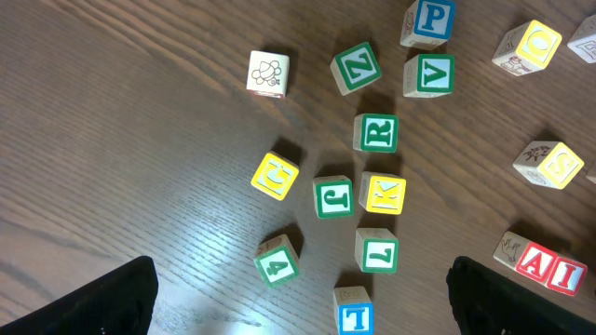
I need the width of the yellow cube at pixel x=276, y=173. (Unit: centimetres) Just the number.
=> 2.9
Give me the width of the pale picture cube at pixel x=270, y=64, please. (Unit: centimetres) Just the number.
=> 3.0
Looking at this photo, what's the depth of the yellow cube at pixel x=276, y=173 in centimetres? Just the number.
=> 24.6
